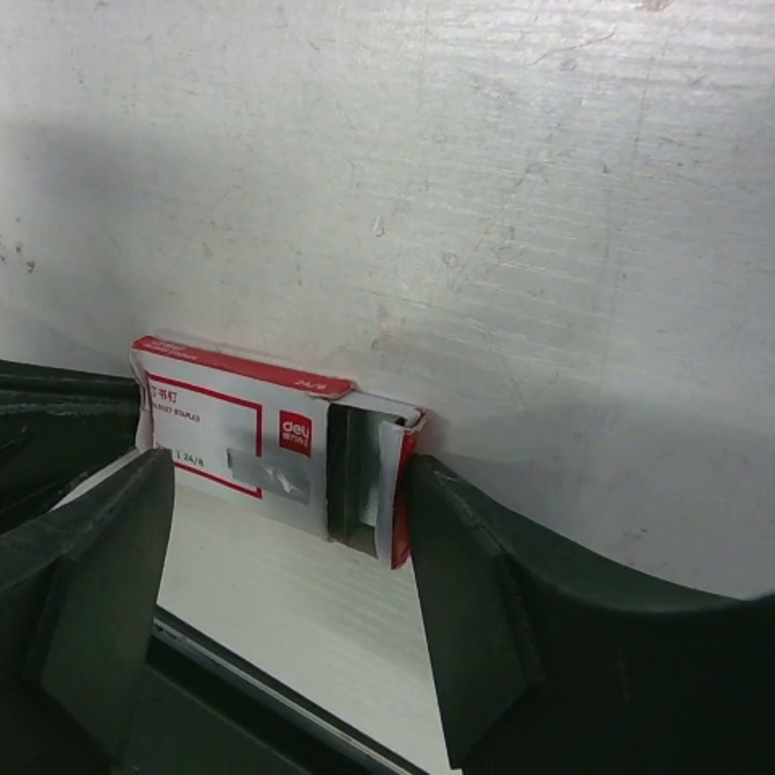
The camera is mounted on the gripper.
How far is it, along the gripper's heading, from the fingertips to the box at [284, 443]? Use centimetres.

0.7 centimetres.

